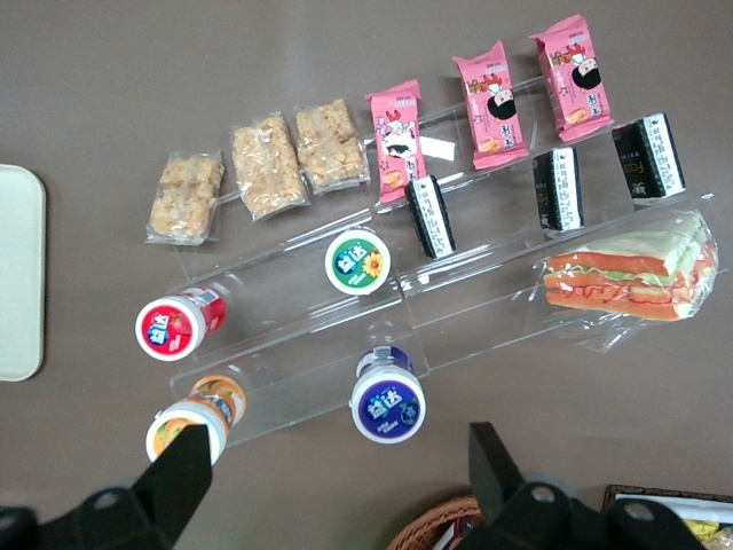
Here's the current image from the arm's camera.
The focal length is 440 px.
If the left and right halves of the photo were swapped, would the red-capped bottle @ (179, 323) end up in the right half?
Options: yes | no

yes

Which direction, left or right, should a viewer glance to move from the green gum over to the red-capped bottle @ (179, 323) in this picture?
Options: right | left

left

